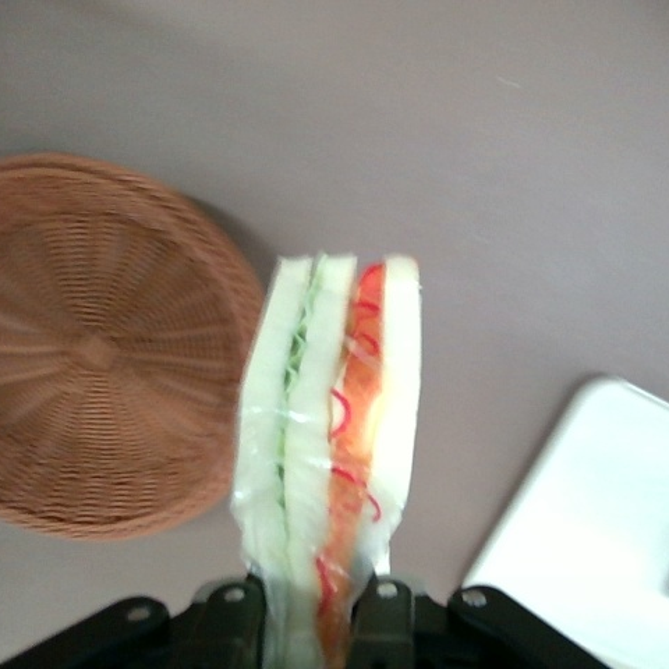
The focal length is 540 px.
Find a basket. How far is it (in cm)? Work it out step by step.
Pixel: (101, 307)
Edge pixels: (100, 162), (100, 538)
Size in pixels = 538 − 162 = 376 px
Real size ≈ 28.5 cm
Depth = focal length × real size / size in pixels = 540 × 28.5 / 376 = 40.9 cm
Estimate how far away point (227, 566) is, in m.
0.497
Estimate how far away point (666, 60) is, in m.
0.420
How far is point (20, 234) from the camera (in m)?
0.401
